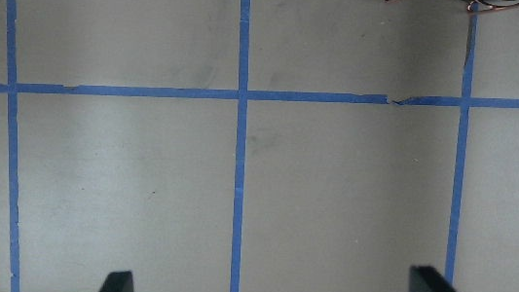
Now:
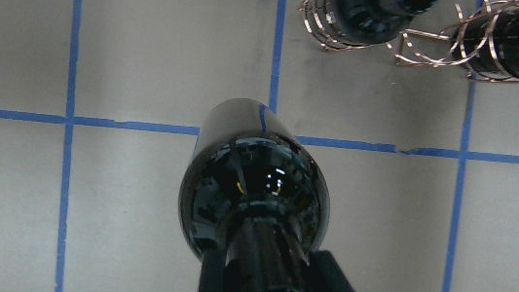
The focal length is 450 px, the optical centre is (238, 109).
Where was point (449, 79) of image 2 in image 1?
[446, 14]
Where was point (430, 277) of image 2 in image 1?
[434, 243]
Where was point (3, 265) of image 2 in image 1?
out of view
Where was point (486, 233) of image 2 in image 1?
[494, 189]
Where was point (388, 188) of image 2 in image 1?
[381, 145]
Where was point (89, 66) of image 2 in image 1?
[29, 24]
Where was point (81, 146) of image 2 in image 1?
[27, 117]
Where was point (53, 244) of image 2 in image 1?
[5, 230]
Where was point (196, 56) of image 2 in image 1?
[151, 5]
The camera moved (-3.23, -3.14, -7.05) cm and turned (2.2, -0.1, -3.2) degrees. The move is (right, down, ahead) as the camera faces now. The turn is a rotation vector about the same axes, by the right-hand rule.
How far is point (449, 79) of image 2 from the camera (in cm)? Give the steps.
Same point in image 1: (446, 14)
Lens distortion: small
With the camera's turn undone = (446, 14) rotated by (-2.2, 0.1, 3.2) degrees = (450, 44)
Shift in y = 44 - 79 = -35 px
Pixels from centre = 44 - 109 = -65 px
Depth = (focal length * move down - pixels from centre * move ahead) / shift = (450 * (-3.14) - (-65) * (-7.05)) / (-35) = (-1413 - 458.25) / (-35) = -1871.25 / (-35) = 53.5 cm
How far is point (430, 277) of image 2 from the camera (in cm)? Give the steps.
Same point in image 1: (434, 243)
Lens distortion: small
With the camera's turn undone = (434, 243) rotated by (-2.2, 0.1, 3.2) degrees = (429, 273)
Shift in y = 273 - 277 = -4 px, too small to triangulate
Depth by eye ~ 56.1 cm
